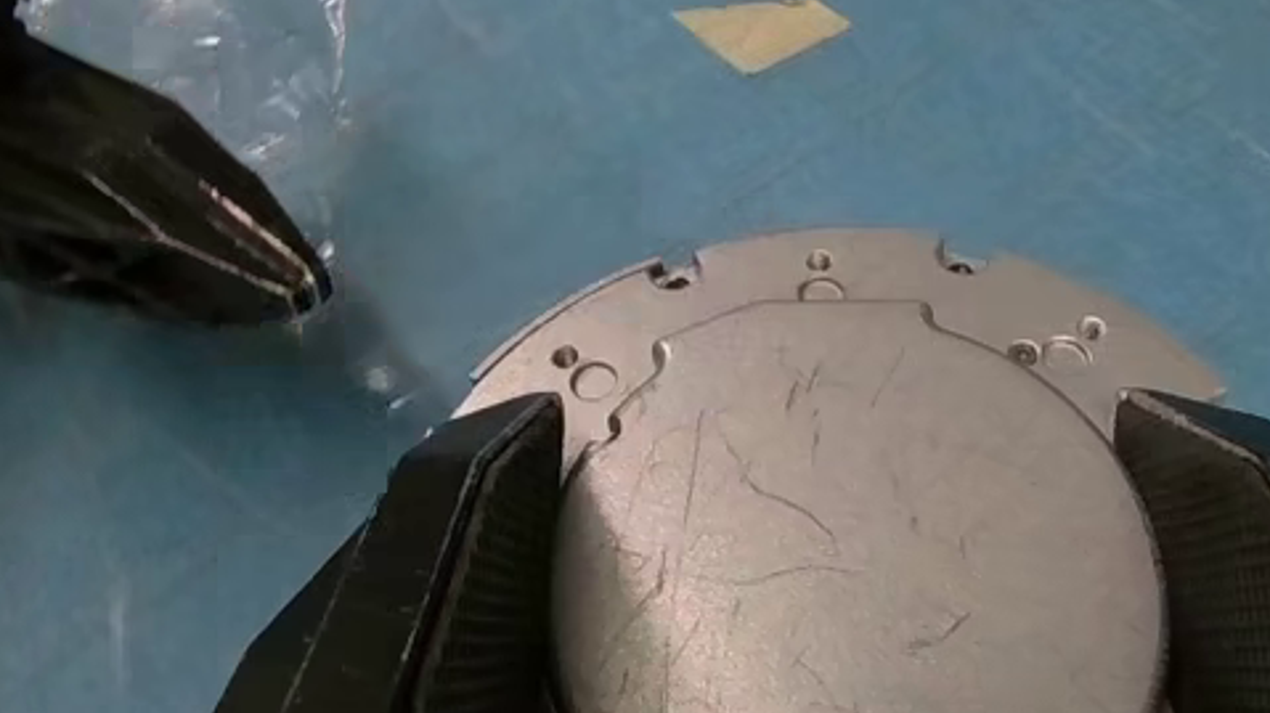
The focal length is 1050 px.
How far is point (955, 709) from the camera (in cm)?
8.0
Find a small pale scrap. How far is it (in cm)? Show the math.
Position in the image: (759, 33)
Endpoints: (704, 43), (849, 25)
Apparent size = √((849 - 704)² + (43 - 25)²) = 146 px
Actual size ≈ 3.0 cm
Distance = focal length × actual size / apparent size = 1050 × 3.0 / 146 = 21.6 cm
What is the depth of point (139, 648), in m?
0.149
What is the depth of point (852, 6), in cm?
21.4
